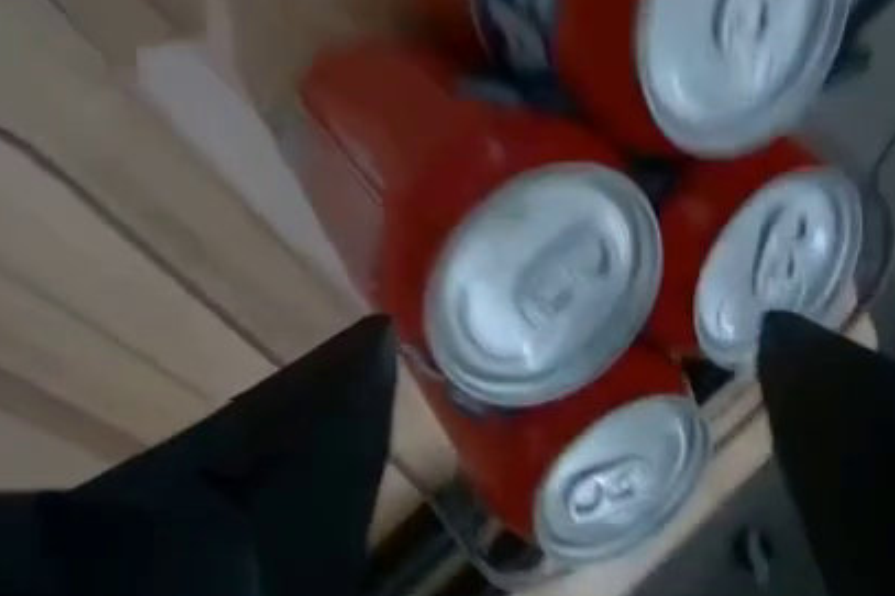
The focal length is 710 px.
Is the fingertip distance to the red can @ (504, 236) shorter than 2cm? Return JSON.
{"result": false}
